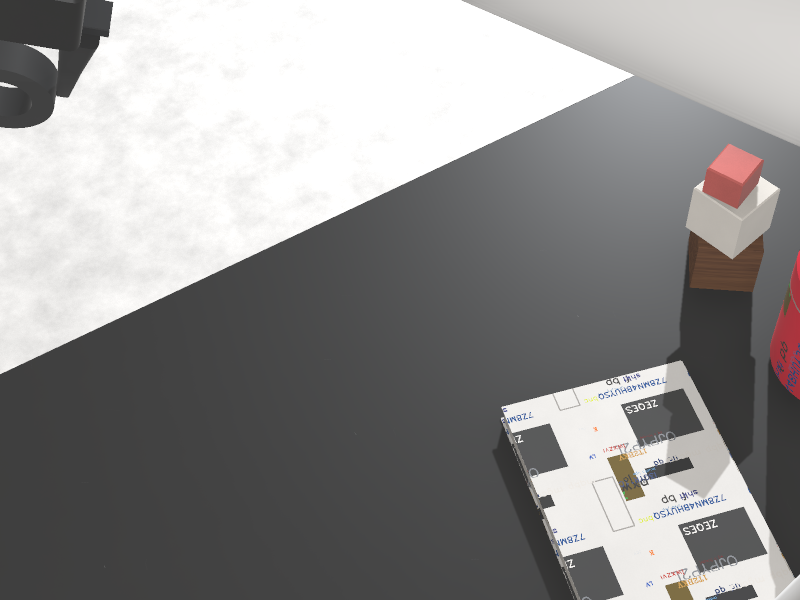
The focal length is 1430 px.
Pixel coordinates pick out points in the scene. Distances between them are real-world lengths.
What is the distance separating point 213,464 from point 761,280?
0.401 metres

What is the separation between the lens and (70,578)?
0.868m

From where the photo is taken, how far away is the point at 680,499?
879mm

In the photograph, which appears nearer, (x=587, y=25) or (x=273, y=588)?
(x=587, y=25)

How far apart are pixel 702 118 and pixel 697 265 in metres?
0.172

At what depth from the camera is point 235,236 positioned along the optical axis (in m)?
2.032

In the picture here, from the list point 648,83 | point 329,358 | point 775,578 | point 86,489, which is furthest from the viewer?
point 648,83

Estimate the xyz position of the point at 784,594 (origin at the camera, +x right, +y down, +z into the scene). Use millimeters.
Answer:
(108, 83, 402)

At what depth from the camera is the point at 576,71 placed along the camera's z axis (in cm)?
223.1

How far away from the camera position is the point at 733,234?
941 mm

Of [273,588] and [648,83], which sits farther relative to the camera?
[648,83]

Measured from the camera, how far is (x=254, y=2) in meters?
2.346

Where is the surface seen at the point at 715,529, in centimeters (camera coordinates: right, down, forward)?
(19.1, 13.9, 86.6)

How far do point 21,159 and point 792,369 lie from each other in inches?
58.44

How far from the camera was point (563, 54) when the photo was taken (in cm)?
225.5

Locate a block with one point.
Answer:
(732, 176)

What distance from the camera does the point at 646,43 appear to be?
30.5 centimetres

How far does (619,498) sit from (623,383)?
8.7 centimetres
